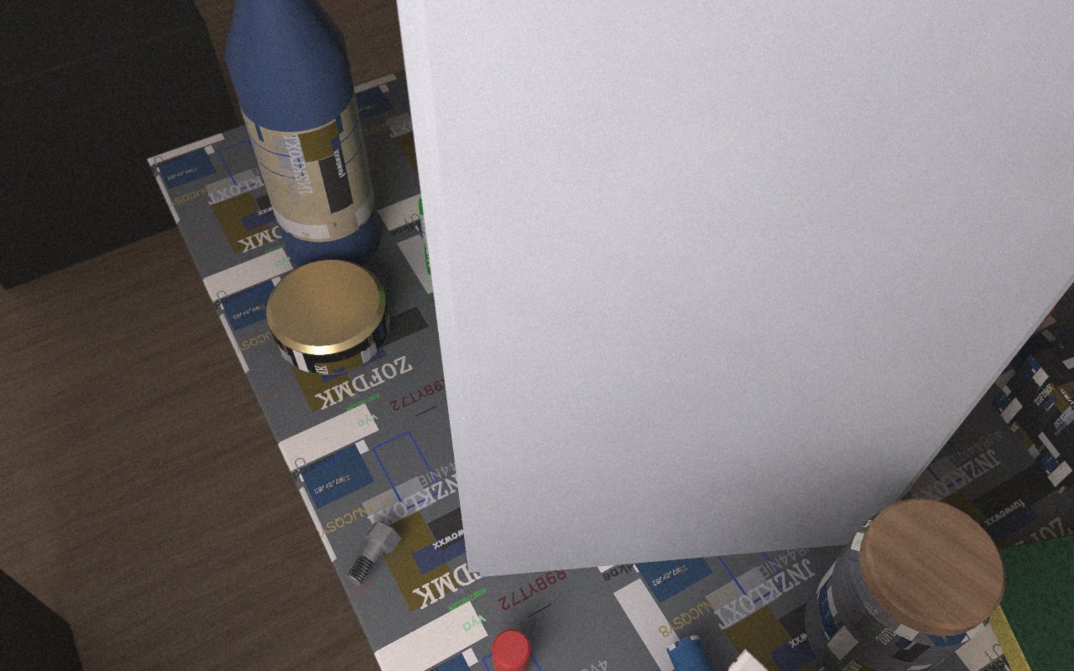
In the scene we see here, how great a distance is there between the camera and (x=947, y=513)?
497 millimetres

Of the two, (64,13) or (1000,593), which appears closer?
(1000,593)

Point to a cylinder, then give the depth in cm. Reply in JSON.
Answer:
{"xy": [511, 651], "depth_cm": 54.4}

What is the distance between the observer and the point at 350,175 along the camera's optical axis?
0.665 m

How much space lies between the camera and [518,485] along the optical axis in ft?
1.621

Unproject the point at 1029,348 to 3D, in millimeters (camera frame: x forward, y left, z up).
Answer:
(705, -368, -10)

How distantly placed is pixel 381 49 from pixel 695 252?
1.824 m

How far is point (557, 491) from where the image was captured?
0.506 meters

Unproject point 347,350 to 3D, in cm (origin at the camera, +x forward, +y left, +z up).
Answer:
(66.0, 13.2, -1.0)

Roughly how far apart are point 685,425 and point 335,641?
3.299ft

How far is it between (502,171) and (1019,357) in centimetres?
54.8

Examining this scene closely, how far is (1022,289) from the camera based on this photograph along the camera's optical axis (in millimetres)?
388

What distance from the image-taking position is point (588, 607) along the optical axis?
590 millimetres

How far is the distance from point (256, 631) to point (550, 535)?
917 millimetres

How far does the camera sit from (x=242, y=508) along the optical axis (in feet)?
4.682

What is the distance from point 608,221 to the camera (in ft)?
1.073

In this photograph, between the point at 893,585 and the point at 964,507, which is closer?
the point at 893,585

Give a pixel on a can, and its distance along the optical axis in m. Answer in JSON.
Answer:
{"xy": [328, 316], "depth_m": 0.669}

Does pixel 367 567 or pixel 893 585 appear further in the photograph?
pixel 367 567
